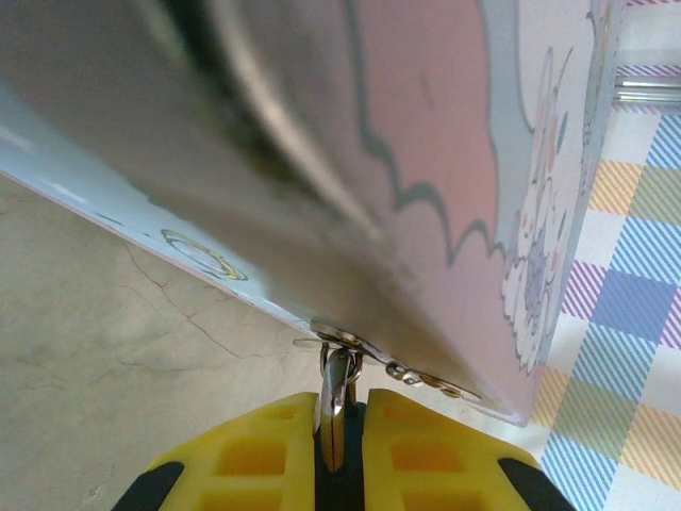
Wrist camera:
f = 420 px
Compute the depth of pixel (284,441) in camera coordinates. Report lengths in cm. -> Approximately 6.9 cm.
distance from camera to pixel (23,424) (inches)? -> Approximately 3.7 in.
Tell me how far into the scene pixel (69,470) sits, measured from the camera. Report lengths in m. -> Approximately 0.106 m.
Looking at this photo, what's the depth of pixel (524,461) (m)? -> Approximately 0.062 m.
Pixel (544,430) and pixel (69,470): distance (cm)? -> Approximately 68.1 cm.
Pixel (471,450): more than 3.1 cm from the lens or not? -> Yes.
